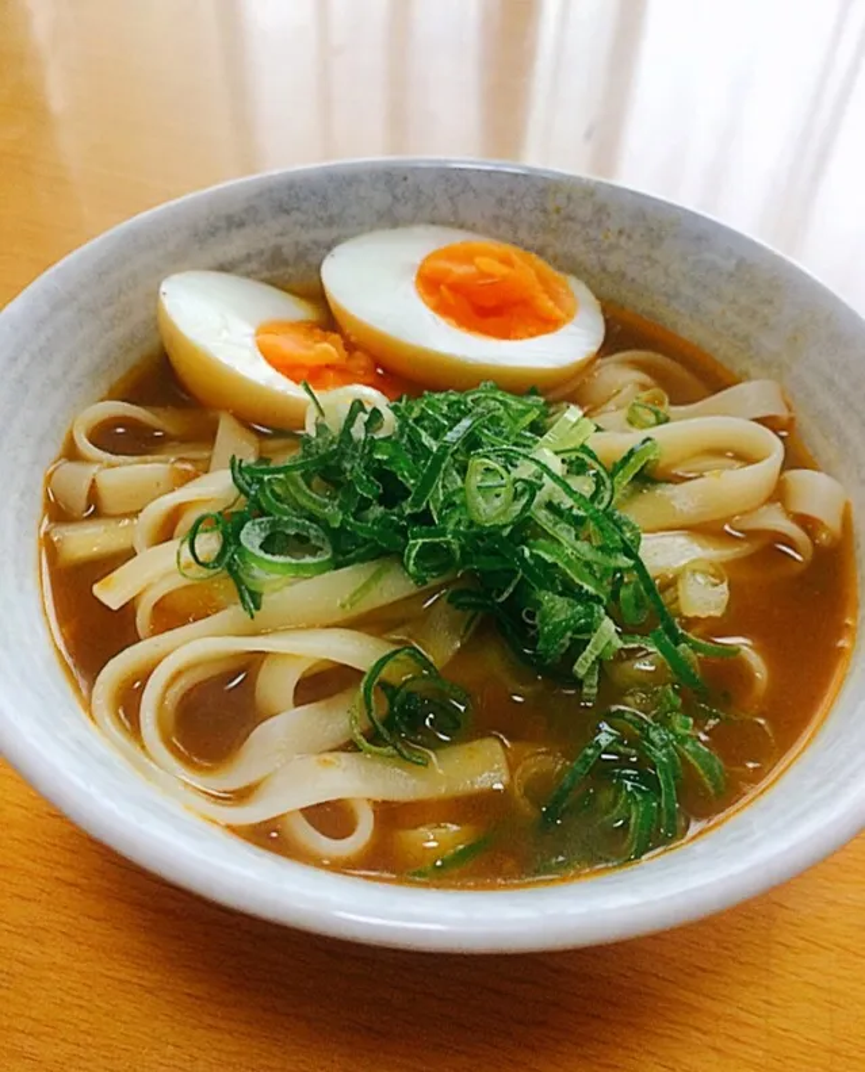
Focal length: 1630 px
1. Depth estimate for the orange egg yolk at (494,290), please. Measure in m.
About 0.317 m.
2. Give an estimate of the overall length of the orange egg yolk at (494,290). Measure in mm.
About 32 mm.
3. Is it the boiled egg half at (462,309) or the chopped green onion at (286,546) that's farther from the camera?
The boiled egg half.
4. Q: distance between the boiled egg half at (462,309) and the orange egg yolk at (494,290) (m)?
About 0.007 m.
